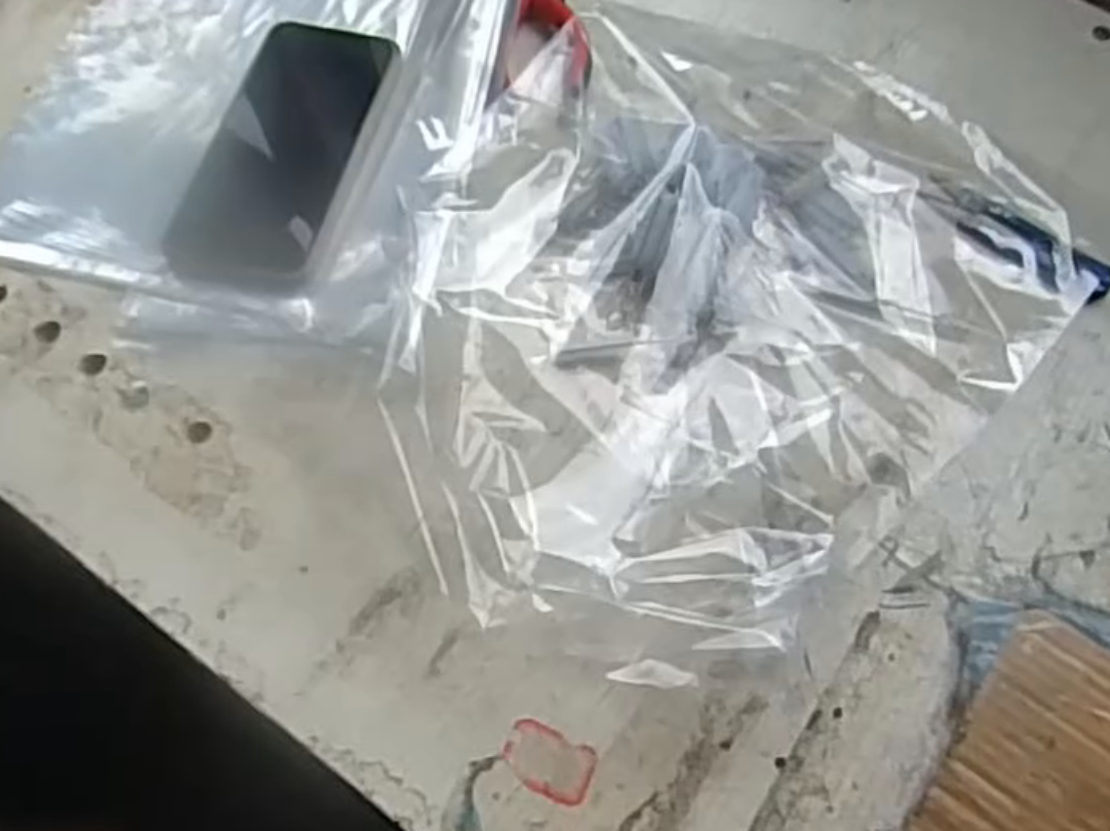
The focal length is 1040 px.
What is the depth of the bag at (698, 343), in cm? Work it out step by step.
Edge pixels: (927, 96), (474, 621)
Actual size across the view ≈ 32.9 cm
Size in pixels = √((927 - 474)² + (621 - 96)²) = 693 px
Distance from the camera = focal length · actual size / size in pixels = 1040 · 32.9 / 693 = 49.4 cm
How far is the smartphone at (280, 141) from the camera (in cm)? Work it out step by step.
Edge pixels: (331, 27), (221, 286)
Actual size across the view ≈ 14.8 cm
Size in pixels = √((331 - 221)² + (286 - 27)²) = 281 px
Distance from the camera = focal length · actual size / size in pixels = 1040 · 14.8 / 281 = 54.8 cm
